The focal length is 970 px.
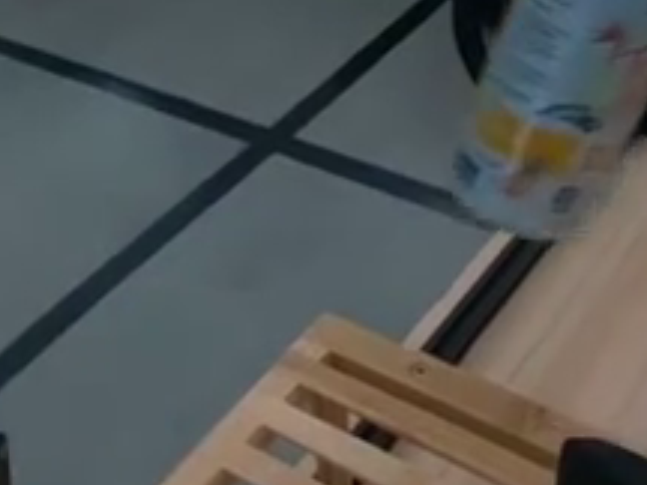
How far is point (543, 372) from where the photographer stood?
0.639 meters

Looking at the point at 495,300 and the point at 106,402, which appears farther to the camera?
the point at 106,402

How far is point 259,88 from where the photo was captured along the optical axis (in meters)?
2.542

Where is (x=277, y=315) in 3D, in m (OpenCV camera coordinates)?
(-0.096, 0.146, 1.909)

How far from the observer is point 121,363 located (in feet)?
5.998

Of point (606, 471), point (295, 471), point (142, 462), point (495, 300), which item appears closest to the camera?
point (606, 471)

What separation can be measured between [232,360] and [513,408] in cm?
144.4

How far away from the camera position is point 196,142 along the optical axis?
237.5 centimetres

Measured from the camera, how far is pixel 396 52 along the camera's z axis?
103.07 inches

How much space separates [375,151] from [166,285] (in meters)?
0.620

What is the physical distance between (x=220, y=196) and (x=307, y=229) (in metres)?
0.235

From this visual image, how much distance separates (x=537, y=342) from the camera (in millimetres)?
660

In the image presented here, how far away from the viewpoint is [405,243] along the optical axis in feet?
6.715

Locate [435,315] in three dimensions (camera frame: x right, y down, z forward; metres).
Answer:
(0.075, 0.051, 0.675)

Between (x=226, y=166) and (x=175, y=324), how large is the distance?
52.7 centimetres

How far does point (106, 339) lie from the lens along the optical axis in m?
1.882

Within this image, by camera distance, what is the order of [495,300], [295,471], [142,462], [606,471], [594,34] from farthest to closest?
[142,462] > [495,300] > [295,471] > [594,34] > [606,471]

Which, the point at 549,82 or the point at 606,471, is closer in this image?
the point at 606,471

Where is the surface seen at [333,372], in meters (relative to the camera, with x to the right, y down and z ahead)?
(0.004, 0.058, 0.429)

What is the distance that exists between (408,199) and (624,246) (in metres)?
1.434

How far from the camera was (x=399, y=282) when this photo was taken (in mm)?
1960

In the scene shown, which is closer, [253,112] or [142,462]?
[142,462]

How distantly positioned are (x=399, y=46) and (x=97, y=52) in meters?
0.841
